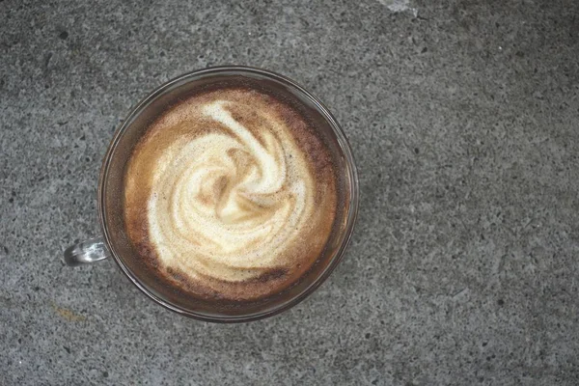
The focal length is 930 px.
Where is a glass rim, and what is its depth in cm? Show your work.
Position in the image: (343, 149)
Edge pixels: (103, 158), (354, 222)
Size in the image = √((354 - 103)² + (222 - 158)²) = 259 px
True size ≈ 9.8 cm
Distance from the camera = focal length · true size / size in the image = 930 · 9.8 / 259 = 35.2 cm
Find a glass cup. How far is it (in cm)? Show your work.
Position in the image: (114, 199)
Edge pixels: (65, 251), (351, 158)
Size in the image = √((351 - 65)² + (251 - 158)²) = 301 px
True size ≈ 11.4 cm
Distance from the camera = focal length · true size / size in the image = 930 · 11.4 / 301 = 35.2 cm
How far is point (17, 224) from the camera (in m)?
0.398
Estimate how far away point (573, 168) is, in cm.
39.7
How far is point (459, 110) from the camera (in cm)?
39.5
